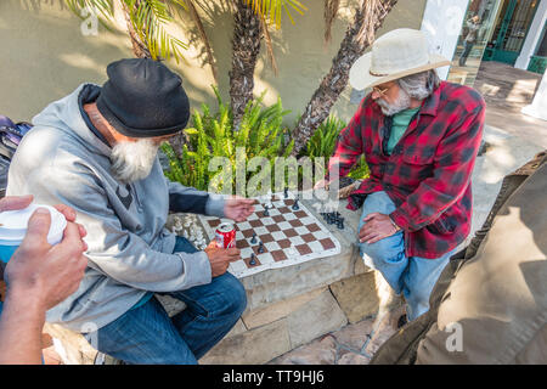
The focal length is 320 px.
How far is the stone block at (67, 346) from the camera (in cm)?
192.7
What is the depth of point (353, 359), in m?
2.740
